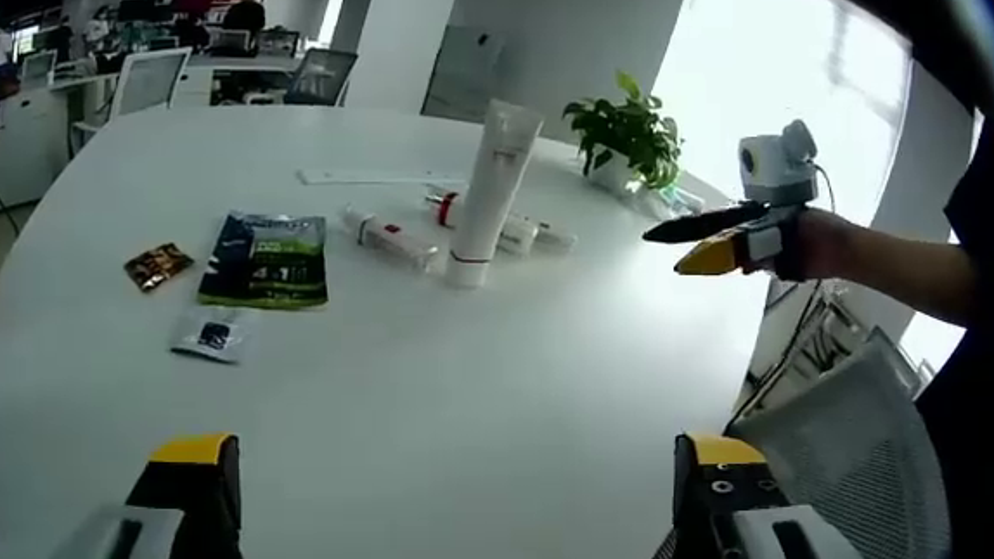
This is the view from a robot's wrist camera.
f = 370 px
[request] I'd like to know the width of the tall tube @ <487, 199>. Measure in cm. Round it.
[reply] 4 cm
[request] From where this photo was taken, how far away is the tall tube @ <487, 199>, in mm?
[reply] 327 mm
